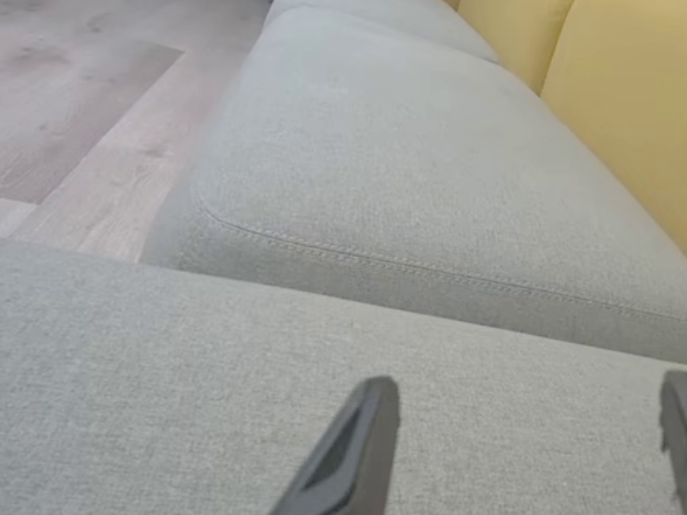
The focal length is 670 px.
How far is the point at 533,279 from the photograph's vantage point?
579mm

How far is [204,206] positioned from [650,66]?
77.7cm

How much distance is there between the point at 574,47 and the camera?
1.382 m

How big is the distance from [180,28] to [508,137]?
1982mm

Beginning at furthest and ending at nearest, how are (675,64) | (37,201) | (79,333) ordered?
(37,201)
(675,64)
(79,333)

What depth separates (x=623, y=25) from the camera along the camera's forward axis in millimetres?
1165

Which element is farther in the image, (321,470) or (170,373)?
(170,373)

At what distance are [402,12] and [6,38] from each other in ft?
3.288

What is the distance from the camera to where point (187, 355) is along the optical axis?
32.8 cm

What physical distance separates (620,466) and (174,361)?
211mm

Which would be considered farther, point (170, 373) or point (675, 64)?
point (675, 64)

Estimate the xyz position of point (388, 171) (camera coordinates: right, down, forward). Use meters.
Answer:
(0.044, -0.081, 0.659)

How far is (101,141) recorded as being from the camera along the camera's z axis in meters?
1.519

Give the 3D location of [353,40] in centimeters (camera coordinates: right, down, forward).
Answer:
(2.3, -36.3, 120.5)

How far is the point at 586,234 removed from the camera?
25.33 inches

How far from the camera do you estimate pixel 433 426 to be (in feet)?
0.989

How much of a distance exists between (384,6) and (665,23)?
3.108 feet

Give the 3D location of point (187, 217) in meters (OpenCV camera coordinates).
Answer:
(-0.119, -0.029, 0.591)

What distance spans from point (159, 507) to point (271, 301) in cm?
17.5

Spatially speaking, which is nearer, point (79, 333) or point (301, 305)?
point (79, 333)

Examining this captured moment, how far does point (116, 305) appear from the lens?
14.35 inches

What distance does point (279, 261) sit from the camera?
554 millimetres

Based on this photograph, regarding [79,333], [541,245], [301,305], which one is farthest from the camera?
[541,245]
